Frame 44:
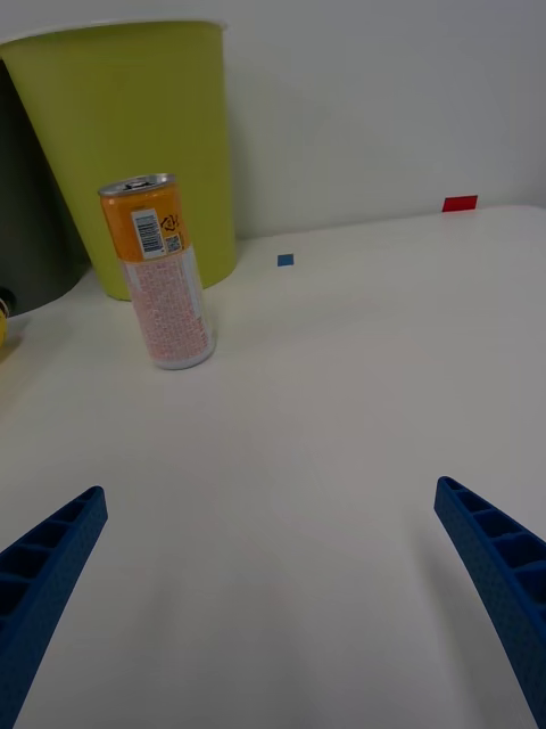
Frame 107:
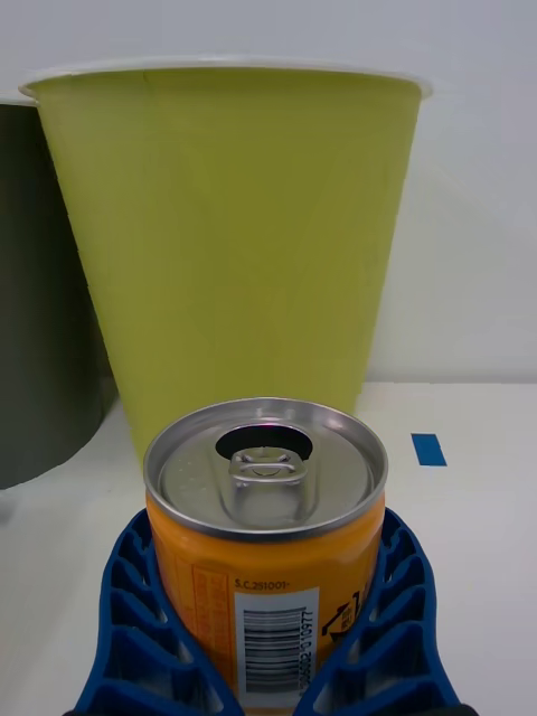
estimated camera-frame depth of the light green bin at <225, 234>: 18 centimeters
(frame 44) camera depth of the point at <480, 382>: 28 centimeters
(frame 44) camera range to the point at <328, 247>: 54 centimeters
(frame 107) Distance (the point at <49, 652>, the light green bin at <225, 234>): 20 centimeters
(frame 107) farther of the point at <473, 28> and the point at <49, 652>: the point at <473, 28>
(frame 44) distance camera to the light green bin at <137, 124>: 37 centimeters
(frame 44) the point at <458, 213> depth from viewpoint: 59 centimeters
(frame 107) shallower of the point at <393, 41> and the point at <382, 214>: the point at <382, 214>
